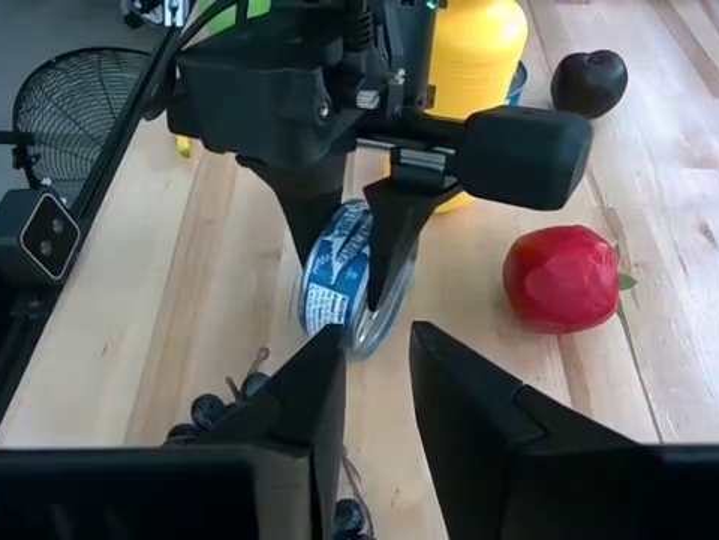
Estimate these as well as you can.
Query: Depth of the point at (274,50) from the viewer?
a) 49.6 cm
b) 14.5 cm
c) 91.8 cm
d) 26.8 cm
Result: b) 14.5 cm
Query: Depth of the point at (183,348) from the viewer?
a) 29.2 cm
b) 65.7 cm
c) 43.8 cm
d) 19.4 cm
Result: a) 29.2 cm
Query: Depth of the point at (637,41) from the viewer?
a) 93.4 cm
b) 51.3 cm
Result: b) 51.3 cm
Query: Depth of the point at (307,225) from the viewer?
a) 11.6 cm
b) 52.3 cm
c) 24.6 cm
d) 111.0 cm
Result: c) 24.6 cm
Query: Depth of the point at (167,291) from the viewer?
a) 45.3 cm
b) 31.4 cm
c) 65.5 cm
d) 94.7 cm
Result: b) 31.4 cm
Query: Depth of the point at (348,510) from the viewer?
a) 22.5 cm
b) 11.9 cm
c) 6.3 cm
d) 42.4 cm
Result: a) 22.5 cm
